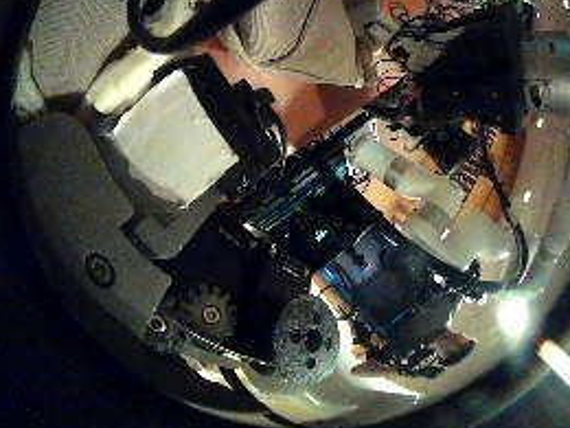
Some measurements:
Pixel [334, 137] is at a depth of 397 mm.
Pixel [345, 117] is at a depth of 262 mm.
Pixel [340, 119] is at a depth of 261 mm.
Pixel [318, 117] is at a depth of 237 mm.
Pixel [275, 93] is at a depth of 178 mm.
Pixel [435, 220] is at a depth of 279 mm.
